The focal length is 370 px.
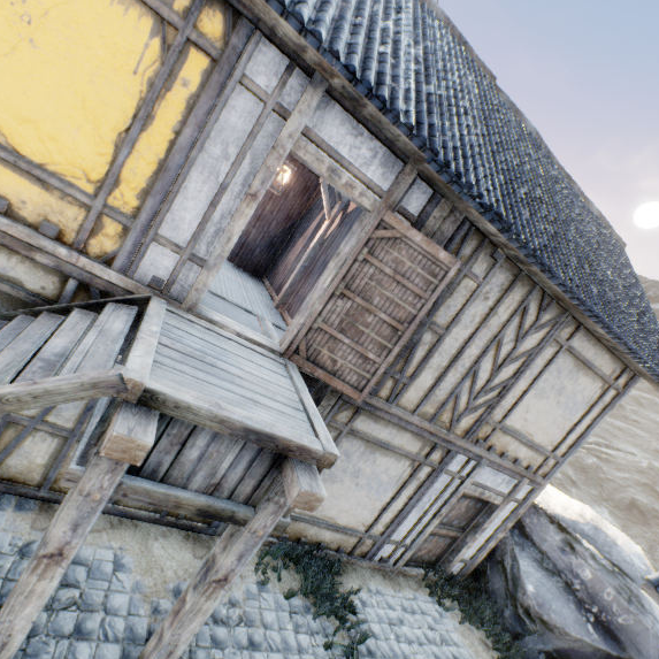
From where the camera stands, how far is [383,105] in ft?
11.3

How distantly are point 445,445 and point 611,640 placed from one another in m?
5.13

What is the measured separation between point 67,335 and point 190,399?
4.72 feet

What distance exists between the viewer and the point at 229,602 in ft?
15.7

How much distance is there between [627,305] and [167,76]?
8280 mm

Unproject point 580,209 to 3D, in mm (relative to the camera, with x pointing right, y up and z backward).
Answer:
(5306, 2534, -8023)

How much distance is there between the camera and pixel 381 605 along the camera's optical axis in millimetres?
6386

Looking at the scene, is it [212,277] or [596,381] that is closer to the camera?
[212,277]

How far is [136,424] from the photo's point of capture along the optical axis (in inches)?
90.0

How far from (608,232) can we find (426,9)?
682cm

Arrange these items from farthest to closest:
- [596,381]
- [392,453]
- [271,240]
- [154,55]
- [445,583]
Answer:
[271,240] → [445,583] → [596,381] → [392,453] → [154,55]

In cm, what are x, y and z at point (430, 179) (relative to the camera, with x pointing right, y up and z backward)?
(115, 170, -424)

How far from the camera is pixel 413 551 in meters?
7.25

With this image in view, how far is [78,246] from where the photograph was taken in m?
3.58

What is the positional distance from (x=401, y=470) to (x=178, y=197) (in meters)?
5.39

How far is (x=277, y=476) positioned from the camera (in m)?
3.12

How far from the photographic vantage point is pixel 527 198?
17.9ft

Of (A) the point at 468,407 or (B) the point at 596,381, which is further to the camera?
(B) the point at 596,381

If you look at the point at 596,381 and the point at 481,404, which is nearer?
the point at 481,404

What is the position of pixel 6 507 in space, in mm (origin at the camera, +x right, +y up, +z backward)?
(-3767, -2078, -4142)

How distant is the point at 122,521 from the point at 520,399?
255 inches

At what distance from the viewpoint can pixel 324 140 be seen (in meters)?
3.94

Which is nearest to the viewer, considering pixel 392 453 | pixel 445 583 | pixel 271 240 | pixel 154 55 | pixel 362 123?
pixel 154 55
